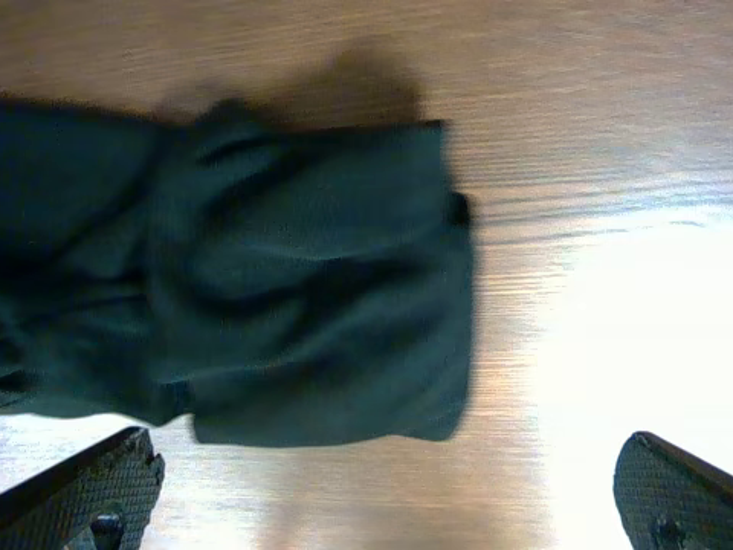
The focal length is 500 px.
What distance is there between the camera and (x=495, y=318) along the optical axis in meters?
0.256

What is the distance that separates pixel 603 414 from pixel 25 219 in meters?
0.328

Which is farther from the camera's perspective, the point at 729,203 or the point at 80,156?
the point at 80,156

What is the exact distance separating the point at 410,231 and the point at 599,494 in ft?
0.693

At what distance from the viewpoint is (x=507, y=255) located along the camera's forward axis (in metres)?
0.242

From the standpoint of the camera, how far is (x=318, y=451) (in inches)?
12.44

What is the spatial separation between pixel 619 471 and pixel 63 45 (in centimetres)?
28.3

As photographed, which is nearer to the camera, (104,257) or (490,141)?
(490,141)

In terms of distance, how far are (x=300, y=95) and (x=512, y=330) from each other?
15.8 centimetres

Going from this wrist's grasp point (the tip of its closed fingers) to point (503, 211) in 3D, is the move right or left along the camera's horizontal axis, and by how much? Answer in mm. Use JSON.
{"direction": "right", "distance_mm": 62}

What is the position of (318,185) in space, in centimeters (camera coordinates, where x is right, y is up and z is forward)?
(-2.0, 3.7, 20.6)

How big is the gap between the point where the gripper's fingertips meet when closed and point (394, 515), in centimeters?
26.5

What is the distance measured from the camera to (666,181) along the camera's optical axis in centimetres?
21.4

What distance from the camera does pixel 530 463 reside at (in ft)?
0.954

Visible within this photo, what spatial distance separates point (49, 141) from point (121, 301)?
87 mm

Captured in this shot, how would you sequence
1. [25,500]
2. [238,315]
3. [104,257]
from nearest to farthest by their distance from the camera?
[25,500]
[238,315]
[104,257]

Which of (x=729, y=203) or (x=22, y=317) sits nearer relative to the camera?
(x=729, y=203)

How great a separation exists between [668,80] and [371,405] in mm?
193

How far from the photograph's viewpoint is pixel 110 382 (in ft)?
0.909

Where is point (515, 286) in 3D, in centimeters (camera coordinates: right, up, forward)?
(7.5, -0.6, 24.7)

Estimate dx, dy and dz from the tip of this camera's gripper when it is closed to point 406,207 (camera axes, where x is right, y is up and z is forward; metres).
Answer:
(0.013, 0.062, 0.108)

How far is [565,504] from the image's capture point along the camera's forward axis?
0.299 m

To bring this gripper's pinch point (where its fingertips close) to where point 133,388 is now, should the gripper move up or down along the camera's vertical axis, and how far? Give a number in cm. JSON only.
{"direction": "down", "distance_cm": 2.9}

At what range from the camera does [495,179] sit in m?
0.228

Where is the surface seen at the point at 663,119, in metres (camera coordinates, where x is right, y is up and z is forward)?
(0.127, 0.066, 0.205)

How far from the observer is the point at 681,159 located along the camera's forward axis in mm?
210

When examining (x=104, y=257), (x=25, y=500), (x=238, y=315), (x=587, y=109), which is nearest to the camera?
(x=25, y=500)
